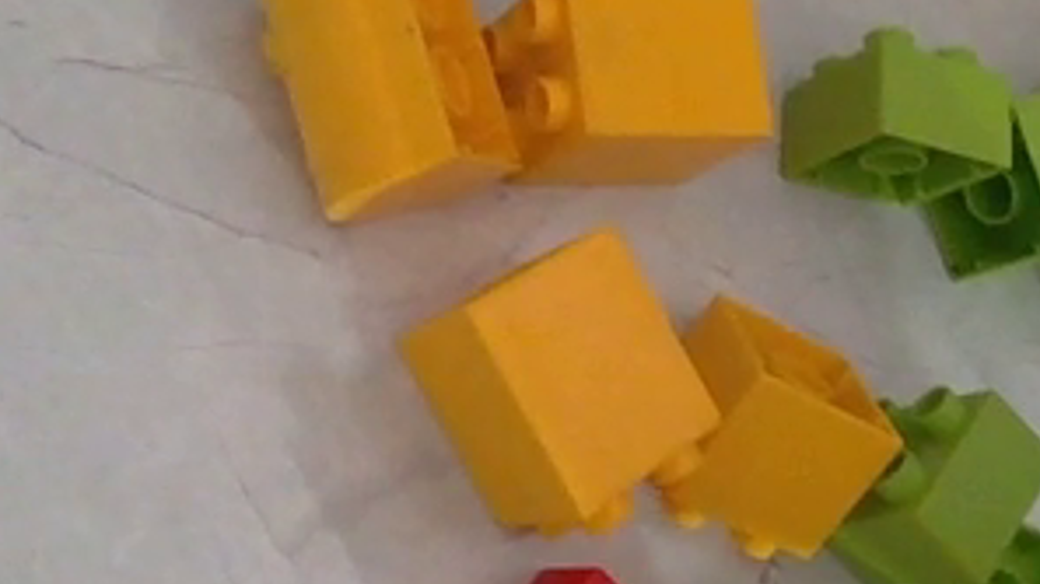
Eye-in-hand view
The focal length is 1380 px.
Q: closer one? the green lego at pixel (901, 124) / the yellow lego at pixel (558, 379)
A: The yellow lego.
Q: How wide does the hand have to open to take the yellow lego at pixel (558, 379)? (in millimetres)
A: 41 millimetres.
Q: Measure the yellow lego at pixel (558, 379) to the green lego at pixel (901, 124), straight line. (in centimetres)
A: 9.0 centimetres.
